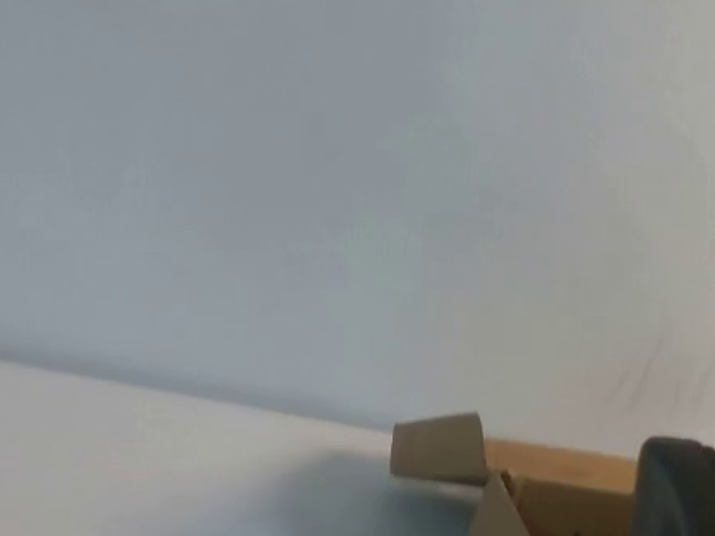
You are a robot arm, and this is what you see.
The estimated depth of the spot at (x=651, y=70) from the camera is 29 inches.
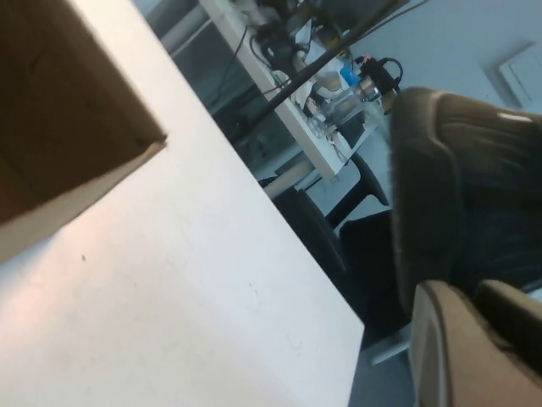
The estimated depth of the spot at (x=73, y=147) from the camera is 15 inches.
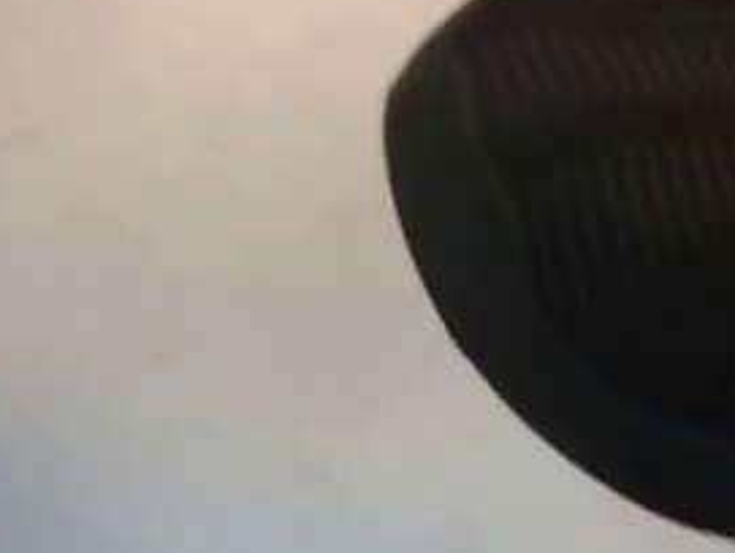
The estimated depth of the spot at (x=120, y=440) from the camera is 13 inches.
